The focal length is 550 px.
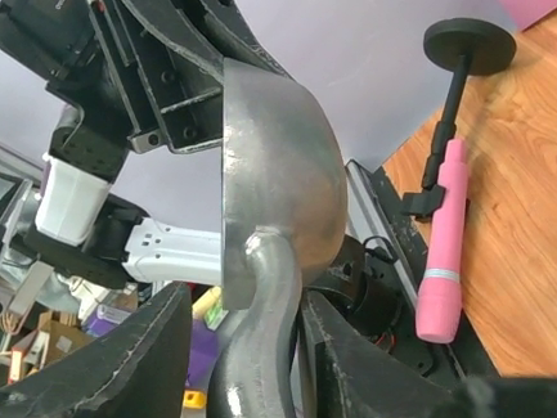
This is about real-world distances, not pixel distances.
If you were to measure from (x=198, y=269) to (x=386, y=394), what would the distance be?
524 mm

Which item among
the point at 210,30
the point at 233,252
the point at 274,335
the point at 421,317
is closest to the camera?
the point at 274,335

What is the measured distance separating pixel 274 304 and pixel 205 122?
16.4 cm

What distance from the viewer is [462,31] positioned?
0.65 metres

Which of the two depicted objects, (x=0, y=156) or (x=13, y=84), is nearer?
(x=13, y=84)

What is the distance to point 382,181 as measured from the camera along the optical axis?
2.663 ft

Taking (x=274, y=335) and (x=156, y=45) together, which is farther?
(x=156, y=45)

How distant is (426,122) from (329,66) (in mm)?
156

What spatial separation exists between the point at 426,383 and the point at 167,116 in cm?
22.1

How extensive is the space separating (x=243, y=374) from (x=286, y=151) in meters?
0.08

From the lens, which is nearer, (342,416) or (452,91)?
(342,416)

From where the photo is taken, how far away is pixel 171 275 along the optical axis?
600 mm

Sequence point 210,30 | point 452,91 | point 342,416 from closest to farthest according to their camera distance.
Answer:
point 342,416
point 210,30
point 452,91

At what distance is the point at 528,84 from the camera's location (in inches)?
25.96

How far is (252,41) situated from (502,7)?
0.62 m

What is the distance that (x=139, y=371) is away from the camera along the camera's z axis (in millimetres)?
92

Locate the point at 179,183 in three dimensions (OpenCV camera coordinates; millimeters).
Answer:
(-155, -39, 859)

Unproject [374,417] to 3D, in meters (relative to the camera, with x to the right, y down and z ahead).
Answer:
(0.011, 0.023, 0.061)

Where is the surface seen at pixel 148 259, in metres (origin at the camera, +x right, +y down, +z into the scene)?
(-0.142, 0.055, 0.599)

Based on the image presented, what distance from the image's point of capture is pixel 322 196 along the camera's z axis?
0.17 metres

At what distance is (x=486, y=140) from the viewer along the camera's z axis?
665 mm

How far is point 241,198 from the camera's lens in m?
0.16

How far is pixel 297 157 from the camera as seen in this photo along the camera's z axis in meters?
0.17
